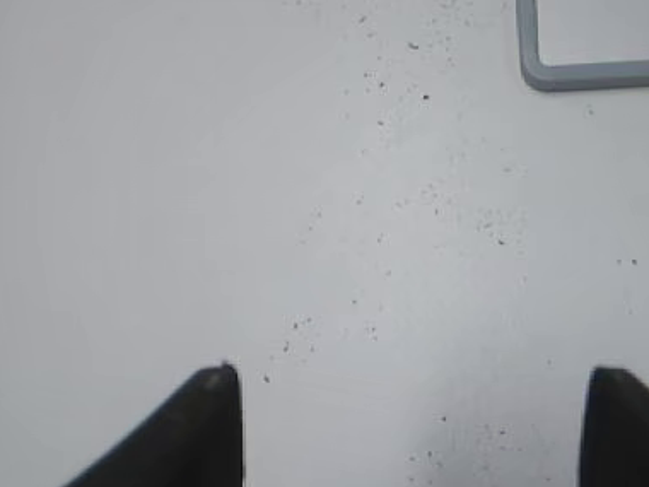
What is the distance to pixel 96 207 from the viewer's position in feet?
1.249

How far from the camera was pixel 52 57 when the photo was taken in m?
0.398

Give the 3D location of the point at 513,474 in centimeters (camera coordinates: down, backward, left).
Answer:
(9.1, -33.1, -7.4)

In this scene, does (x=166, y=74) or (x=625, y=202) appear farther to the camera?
(x=166, y=74)

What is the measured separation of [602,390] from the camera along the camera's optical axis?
0.110 meters

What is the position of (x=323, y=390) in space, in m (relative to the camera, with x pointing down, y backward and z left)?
(0.060, -0.350, 0.000)

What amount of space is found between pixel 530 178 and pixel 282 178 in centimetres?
10.7

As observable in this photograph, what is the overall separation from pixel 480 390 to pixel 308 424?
72mm

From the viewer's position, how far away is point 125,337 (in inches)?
14.49

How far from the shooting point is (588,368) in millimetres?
332

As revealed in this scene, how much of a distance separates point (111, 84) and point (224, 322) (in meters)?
0.122

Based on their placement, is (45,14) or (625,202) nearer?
(625,202)

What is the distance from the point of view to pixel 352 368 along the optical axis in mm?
349

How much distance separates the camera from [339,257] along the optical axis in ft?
1.176

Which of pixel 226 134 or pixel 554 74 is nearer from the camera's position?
pixel 554 74

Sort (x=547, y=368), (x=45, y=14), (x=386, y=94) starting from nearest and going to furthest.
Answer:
(x=547, y=368) < (x=386, y=94) < (x=45, y=14)

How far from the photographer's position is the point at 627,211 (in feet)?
1.117

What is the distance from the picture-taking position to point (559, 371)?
13.16 inches

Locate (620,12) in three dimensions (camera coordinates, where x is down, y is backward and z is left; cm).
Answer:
(-9.9, -34.9, -12.7)

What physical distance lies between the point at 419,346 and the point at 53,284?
16.1 cm

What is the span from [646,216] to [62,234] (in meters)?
0.251

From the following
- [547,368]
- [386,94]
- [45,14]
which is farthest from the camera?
[45,14]

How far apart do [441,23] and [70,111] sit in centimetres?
17.3
